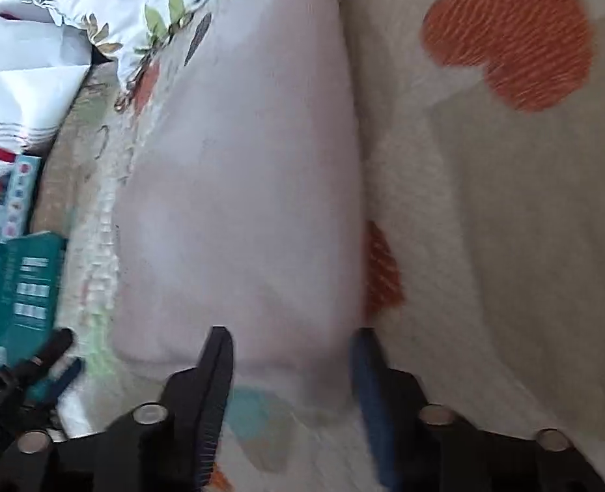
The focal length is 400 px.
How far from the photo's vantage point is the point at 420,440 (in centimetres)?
7.5

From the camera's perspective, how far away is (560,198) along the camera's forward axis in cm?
11.0

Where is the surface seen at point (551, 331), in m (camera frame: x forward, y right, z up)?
(0.102, 0.075, -0.026)

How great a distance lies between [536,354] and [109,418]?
399 mm

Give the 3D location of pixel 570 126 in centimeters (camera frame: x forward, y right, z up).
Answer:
(11.1, 9.2, 4.0)

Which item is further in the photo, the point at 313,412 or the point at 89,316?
the point at 89,316

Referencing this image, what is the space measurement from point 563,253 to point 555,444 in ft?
0.203

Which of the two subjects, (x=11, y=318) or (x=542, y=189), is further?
(x=11, y=318)

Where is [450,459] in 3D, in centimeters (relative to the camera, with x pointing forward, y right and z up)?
(6.4, 2.8, -4.0)

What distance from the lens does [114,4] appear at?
0.469 m

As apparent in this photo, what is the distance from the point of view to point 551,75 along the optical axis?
118 mm

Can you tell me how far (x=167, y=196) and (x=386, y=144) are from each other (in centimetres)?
13.6

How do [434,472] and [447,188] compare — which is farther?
[447,188]

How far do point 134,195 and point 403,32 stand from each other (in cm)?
20.8

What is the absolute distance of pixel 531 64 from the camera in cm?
12.5

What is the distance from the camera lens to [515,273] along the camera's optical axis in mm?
116

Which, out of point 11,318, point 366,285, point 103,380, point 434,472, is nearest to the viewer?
point 434,472

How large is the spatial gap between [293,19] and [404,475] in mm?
198

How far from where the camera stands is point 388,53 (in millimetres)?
184

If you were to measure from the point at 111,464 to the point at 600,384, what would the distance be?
0.403 feet

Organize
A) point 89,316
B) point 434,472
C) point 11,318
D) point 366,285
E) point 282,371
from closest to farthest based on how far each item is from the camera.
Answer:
point 434,472 < point 282,371 < point 366,285 < point 89,316 < point 11,318

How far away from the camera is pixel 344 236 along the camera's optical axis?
0.143m

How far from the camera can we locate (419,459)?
0.071 metres
